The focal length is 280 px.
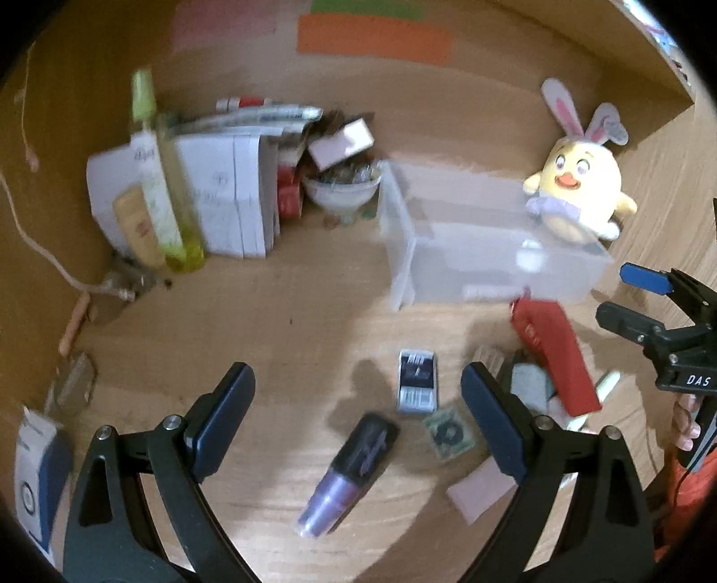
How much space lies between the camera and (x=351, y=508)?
12.9 cm

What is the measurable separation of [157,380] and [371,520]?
0.191 meters

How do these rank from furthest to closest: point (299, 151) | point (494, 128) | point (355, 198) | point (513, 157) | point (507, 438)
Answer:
point (513, 157) > point (494, 128) > point (355, 198) > point (299, 151) > point (507, 438)

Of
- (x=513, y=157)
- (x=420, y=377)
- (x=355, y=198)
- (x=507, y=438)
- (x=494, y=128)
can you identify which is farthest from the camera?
(x=513, y=157)

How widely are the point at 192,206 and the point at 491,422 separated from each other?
0.301 metres

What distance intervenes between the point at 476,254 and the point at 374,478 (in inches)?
7.00

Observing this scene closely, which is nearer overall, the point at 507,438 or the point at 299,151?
the point at 507,438

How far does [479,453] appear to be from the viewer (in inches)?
6.08

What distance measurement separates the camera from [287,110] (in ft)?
0.773

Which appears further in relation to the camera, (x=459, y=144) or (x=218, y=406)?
(x=459, y=144)

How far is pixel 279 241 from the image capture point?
0.305 metres

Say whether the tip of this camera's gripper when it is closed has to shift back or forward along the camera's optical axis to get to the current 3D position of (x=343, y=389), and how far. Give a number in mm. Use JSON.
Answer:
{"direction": "forward", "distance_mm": 58}

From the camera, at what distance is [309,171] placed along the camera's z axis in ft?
1.012

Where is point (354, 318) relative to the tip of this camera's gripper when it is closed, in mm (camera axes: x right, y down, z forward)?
(-3, -11, 106)

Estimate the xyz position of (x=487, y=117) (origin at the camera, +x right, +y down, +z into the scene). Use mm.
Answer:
(200, -268, 331)

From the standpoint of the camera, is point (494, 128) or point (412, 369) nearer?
point (412, 369)

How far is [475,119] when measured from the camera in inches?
13.17

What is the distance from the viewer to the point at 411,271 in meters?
0.213

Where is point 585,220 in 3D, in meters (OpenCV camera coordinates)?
(0.317, -0.097, 0.277)

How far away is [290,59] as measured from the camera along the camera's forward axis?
25.7 centimetres

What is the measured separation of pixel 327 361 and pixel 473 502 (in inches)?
5.89

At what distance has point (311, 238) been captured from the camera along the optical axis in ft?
1.029

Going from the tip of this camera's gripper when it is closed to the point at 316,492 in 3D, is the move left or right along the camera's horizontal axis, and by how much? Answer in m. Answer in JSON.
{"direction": "left", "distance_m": 0.023}

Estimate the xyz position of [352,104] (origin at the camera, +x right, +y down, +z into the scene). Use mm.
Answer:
(-8, -253, 315)

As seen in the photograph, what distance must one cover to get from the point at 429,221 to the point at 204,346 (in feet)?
1.001

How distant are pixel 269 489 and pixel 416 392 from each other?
0.120 meters

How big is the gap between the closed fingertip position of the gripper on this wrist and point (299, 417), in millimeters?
78
